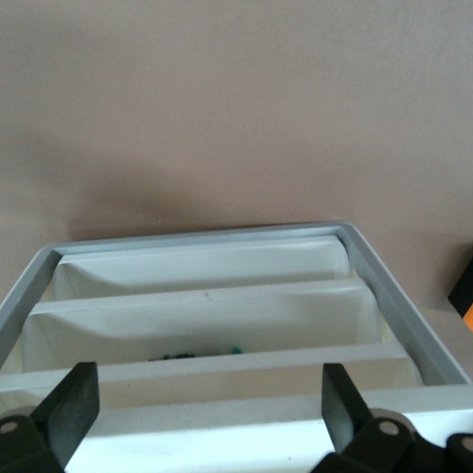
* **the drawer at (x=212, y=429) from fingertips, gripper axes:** Right by 1 mm, down by 13 mm, back by 11 mm
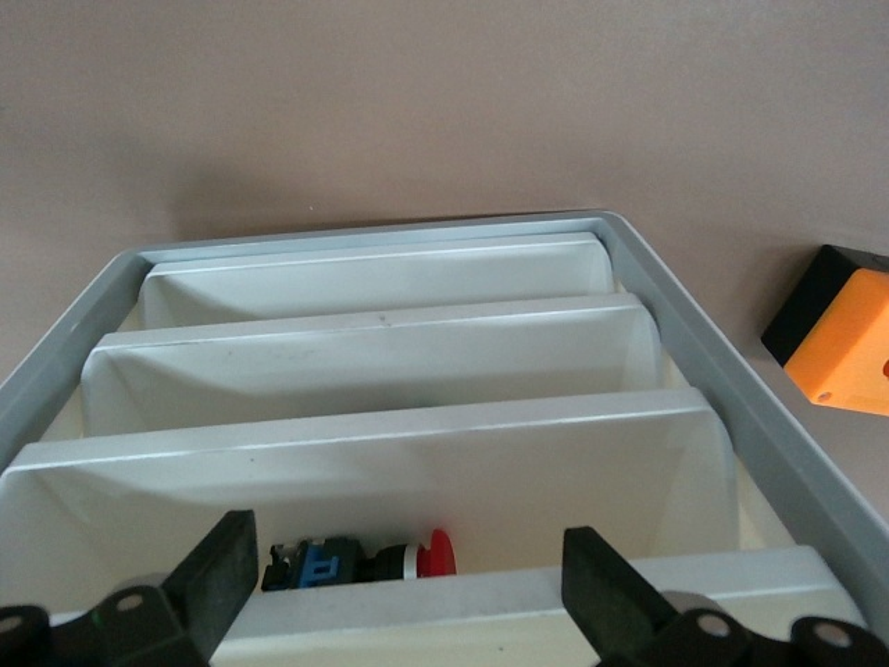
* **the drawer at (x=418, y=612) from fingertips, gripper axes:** Right by 2 mm, down by 9 mm, back by 21 mm
